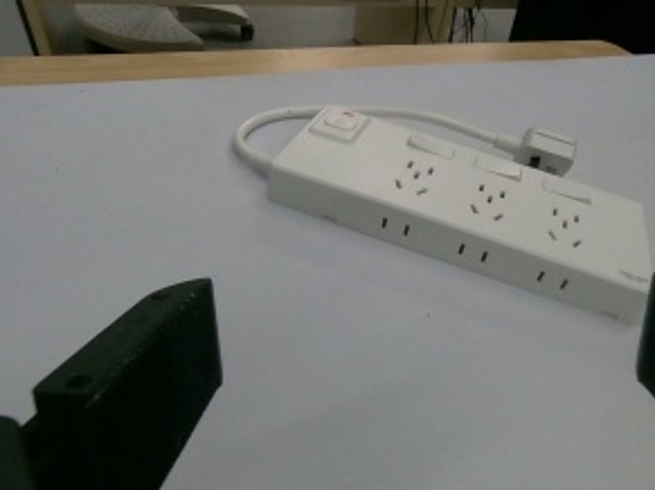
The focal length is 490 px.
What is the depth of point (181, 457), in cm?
17.3
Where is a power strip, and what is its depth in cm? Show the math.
Location: (523, 225)
Edges: (285, 148), (648, 267)
Size in pixels = sqrt((648 - 285)**2 + (267 - 148)**2) = 382 px
True size ~ 20.9 cm
Depth = focal length * true size / size in pixels = 490 * 20.9 / 382 = 26.8 cm
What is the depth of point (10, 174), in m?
0.263
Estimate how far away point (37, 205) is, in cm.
25.0
